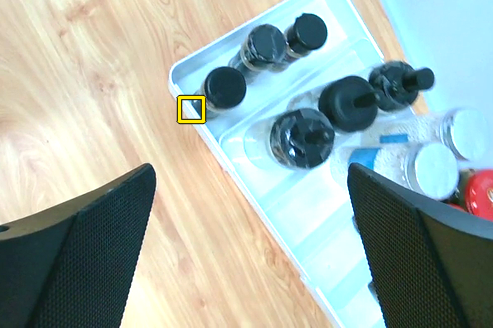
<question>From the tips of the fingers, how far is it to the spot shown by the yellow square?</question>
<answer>around 21.9 cm</answer>
